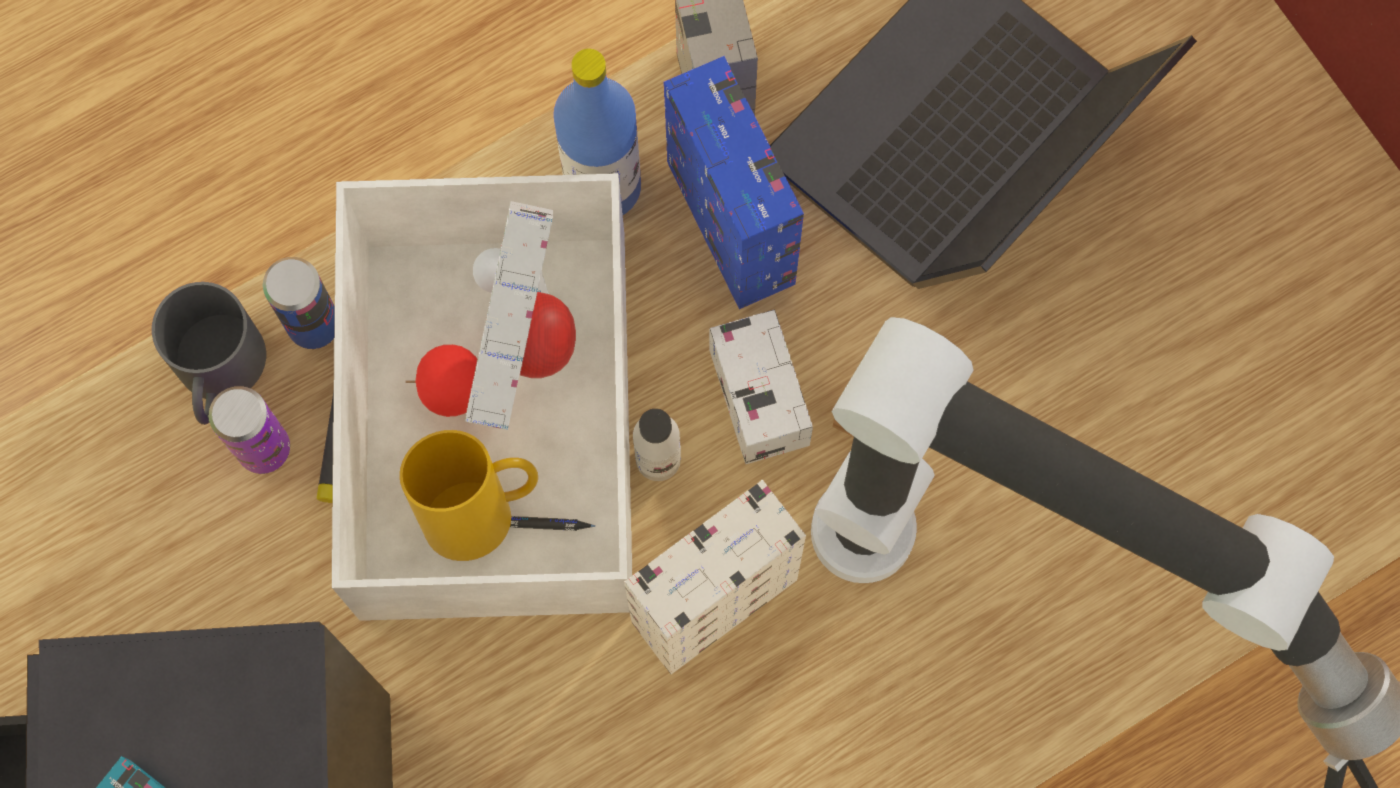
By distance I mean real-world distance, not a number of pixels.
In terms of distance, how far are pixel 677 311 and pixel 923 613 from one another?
0.382 metres

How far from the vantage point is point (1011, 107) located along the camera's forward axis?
2.329 m

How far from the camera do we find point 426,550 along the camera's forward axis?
2221 millimetres

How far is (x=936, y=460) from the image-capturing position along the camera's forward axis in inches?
88.43

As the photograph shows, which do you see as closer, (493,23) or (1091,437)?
(1091,437)

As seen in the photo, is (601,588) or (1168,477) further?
(1168,477)

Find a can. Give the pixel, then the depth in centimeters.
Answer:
(249, 429), 211.8 centimeters

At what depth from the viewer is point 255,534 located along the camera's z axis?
2229 millimetres

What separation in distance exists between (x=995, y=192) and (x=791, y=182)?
20.3 centimetres

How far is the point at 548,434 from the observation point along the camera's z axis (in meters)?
2.251

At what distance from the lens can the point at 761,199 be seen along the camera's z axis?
209.7cm

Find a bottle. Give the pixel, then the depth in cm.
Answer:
(598, 127), 210.8 cm

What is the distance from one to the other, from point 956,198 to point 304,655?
0.850m

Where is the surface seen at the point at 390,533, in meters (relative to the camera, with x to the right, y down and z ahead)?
(-0.297, 0.134, 2.226)

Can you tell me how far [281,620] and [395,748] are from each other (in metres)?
0.165

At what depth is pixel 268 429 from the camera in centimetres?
214.4

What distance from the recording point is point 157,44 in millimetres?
3025

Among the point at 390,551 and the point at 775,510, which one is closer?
the point at 775,510

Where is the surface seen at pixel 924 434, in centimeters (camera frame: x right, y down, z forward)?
(16.5, 3.0, 170.7)
